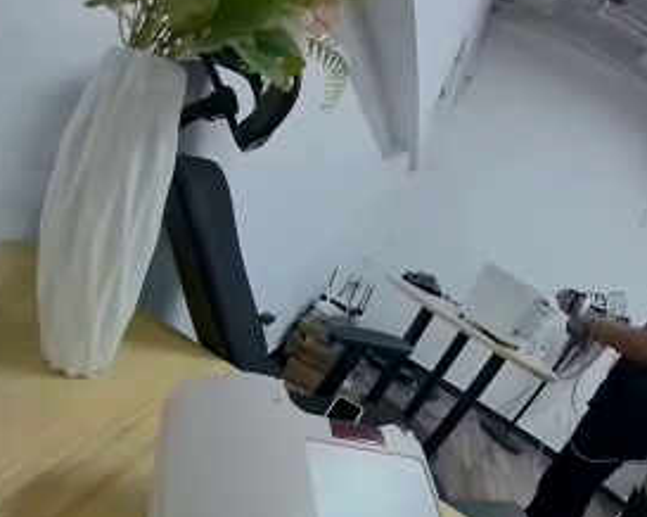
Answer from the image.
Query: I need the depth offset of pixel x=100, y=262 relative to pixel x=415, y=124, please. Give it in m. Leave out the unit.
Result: -1.78
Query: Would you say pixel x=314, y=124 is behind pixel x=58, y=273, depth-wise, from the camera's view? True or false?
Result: true
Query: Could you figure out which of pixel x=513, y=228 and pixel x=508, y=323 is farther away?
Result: pixel x=513, y=228
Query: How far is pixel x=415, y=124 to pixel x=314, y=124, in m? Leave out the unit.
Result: 1.01
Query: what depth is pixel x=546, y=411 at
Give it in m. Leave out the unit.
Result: 2.90
